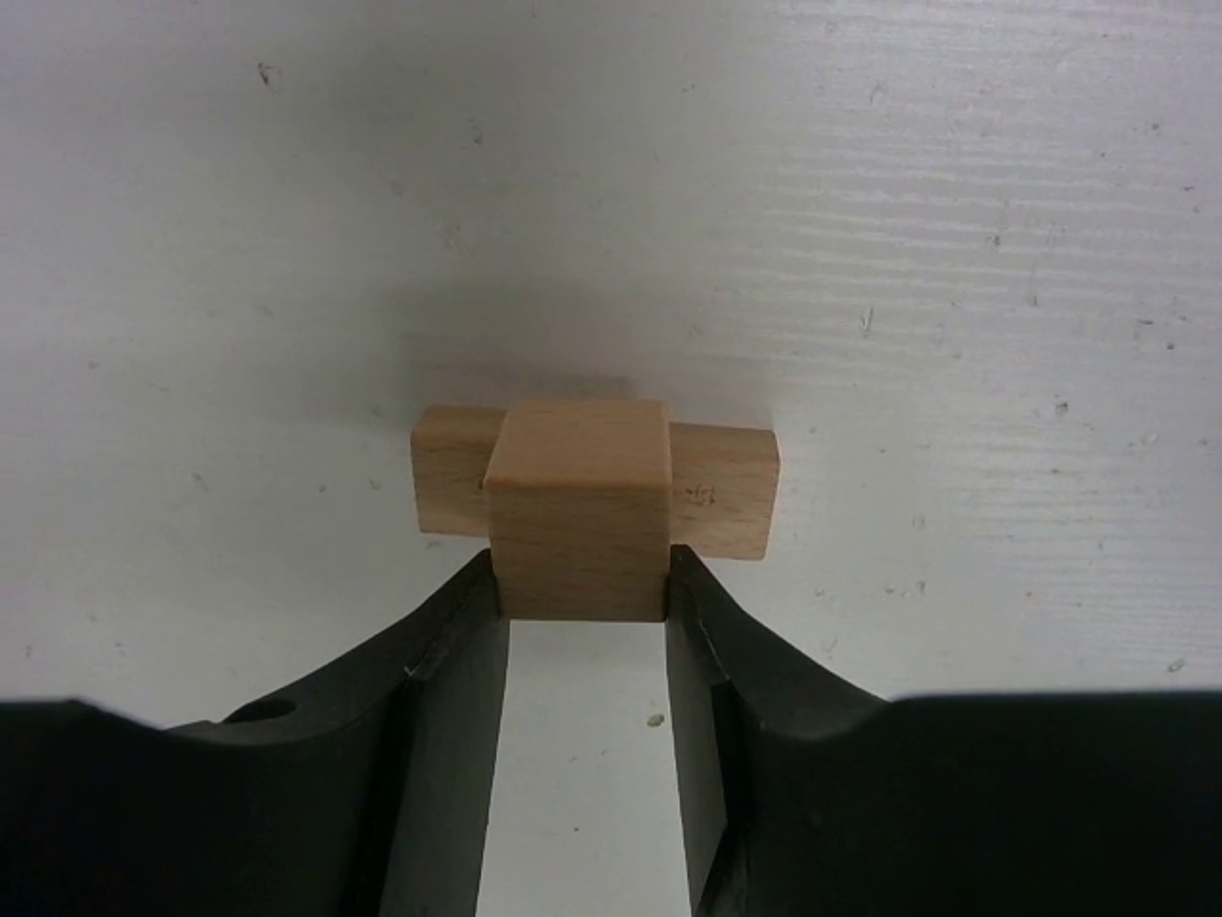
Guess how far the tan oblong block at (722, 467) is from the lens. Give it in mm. Approximately 151 mm
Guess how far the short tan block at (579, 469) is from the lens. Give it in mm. Approximately 126 mm
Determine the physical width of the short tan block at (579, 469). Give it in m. Approximately 0.030 m
